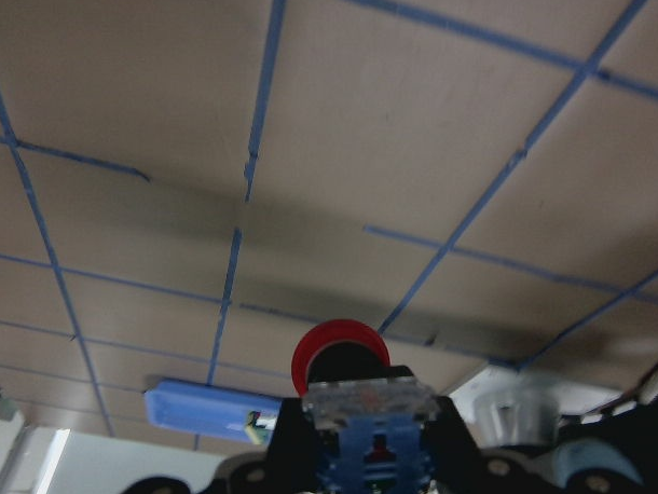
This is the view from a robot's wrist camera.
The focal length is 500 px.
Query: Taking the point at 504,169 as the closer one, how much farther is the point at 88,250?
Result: Approximately 0.178 m
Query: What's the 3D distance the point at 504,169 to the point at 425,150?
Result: Approximately 0.080 m
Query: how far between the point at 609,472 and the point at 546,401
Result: Approximately 0.860 m
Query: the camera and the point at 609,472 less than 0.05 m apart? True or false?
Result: False
